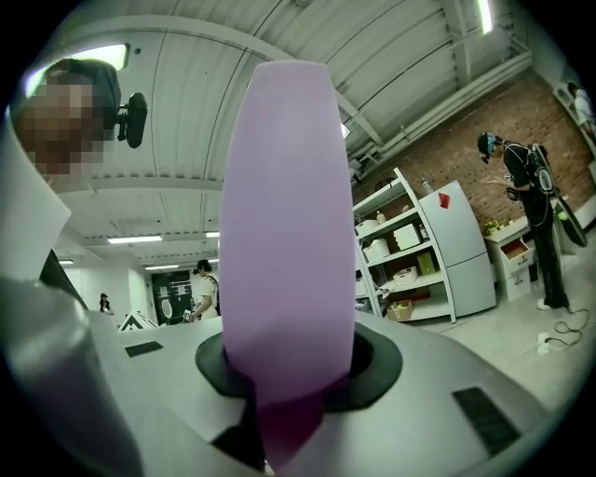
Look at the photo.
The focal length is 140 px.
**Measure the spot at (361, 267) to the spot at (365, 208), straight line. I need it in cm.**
approximately 97.6 centimetres

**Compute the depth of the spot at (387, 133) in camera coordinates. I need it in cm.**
approximately 193.3 centimetres

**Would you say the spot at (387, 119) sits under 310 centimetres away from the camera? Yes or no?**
yes

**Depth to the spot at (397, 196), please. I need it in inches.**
approximately 80.6 inches

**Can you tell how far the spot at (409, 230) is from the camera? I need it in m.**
approximately 1.485 metres

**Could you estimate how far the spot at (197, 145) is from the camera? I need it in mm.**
approximately 1397 millimetres

